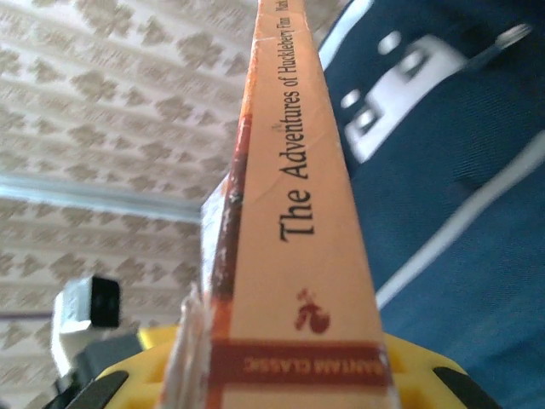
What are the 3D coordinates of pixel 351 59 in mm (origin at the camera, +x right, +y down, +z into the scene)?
(79, -150, 343)

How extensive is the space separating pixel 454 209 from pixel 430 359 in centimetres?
16.4

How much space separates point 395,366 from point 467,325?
15.2 centimetres

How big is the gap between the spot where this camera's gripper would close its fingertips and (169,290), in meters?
0.812

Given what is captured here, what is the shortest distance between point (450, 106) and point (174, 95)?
1.604 feet

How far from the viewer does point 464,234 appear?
194 millimetres

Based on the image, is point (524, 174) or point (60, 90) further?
point (60, 90)

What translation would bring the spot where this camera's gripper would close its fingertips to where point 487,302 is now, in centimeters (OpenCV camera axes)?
(11.3, 1.7, 8.4)

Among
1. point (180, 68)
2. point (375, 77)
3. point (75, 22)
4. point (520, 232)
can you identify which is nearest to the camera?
point (520, 232)

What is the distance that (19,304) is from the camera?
2.203 feet

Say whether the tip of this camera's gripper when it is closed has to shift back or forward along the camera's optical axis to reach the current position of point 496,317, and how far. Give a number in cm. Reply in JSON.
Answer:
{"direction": "forward", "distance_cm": 8.0}

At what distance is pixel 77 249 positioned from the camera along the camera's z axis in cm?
77.0

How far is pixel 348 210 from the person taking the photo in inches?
2.77

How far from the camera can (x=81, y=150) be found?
0.696m

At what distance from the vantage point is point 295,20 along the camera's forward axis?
15.0 cm

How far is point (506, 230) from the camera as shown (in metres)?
0.174

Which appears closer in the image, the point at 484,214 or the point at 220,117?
the point at 484,214

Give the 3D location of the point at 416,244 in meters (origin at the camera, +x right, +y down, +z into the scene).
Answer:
(0.096, 0.027, 0.225)

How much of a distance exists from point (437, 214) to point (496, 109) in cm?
7.1

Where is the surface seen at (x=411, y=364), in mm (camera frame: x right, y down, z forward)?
(26, 31, 64)

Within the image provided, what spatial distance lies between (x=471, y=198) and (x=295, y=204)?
0.167m

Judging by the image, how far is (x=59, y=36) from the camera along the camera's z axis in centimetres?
47.1

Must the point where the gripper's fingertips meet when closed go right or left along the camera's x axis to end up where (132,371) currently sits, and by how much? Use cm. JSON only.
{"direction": "left", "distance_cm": 2.8}

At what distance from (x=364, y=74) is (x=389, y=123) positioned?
7.1 centimetres

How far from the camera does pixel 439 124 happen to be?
0.229m

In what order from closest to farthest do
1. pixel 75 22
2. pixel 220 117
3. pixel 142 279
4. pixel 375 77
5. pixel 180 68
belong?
pixel 375 77 → pixel 75 22 → pixel 180 68 → pixel 220 117 → pixel 142 279

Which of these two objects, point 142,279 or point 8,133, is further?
point 142,279
